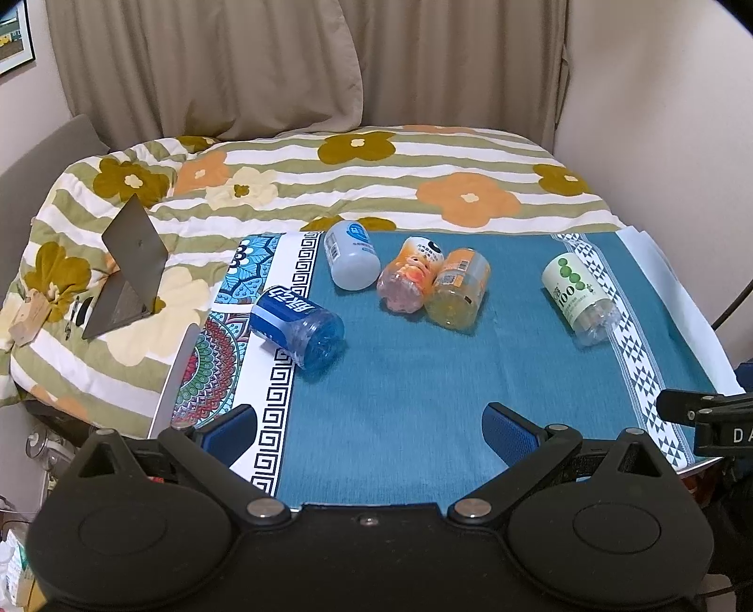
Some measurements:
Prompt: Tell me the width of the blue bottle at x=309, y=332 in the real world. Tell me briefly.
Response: Maybe 0.056 m.

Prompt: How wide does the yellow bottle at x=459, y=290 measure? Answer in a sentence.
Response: My estimate is 0.056 m.

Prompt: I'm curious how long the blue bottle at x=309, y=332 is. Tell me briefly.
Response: Roughly 0.105 m.

